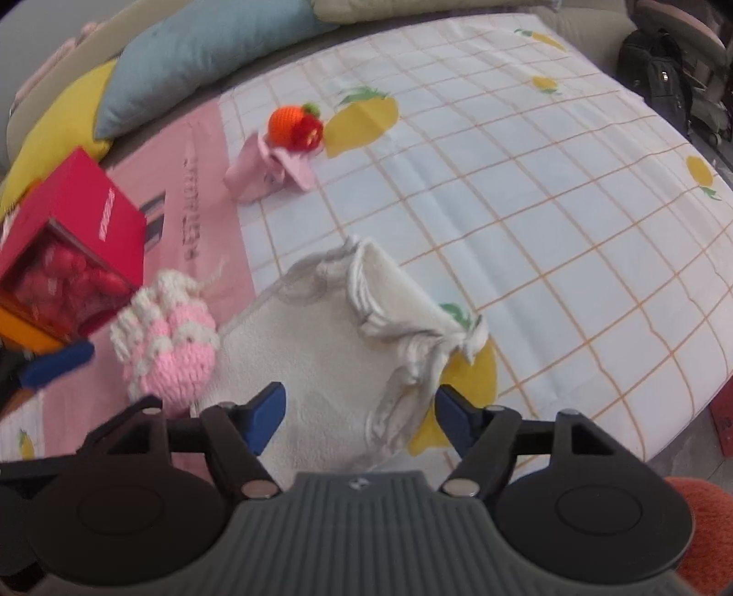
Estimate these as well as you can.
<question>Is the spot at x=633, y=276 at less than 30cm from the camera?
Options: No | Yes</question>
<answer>Yes</answer>
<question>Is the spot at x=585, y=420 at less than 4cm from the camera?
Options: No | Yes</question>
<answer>No</answer>
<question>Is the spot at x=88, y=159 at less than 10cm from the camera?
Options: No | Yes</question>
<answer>No</answer>
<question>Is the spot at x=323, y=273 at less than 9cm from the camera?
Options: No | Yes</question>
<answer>No</answer>
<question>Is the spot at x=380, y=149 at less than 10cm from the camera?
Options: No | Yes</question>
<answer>No</answer>
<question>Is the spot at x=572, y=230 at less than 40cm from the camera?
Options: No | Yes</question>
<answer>Yes</answer>
